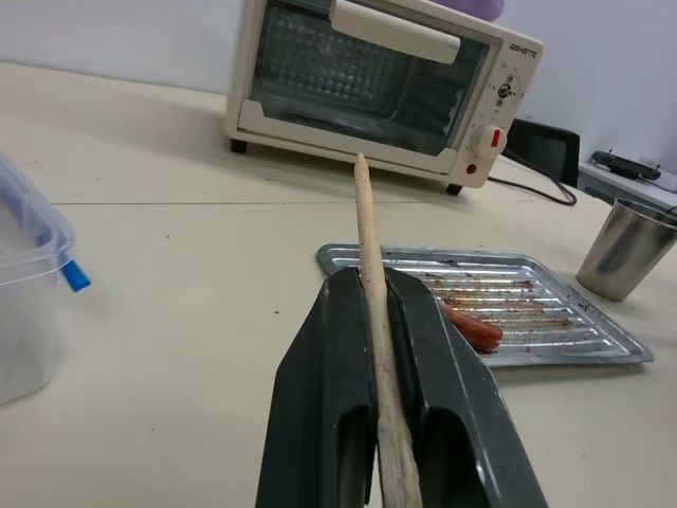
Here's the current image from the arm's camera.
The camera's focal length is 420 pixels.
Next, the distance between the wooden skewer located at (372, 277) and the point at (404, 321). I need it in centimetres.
1.6 centimetres.
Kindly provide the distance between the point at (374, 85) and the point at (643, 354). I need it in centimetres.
35.6 centimetres.
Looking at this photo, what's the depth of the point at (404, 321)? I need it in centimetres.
7.2 centimetres.
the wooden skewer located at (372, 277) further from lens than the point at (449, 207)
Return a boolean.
False
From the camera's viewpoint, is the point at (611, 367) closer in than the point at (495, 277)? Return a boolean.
True
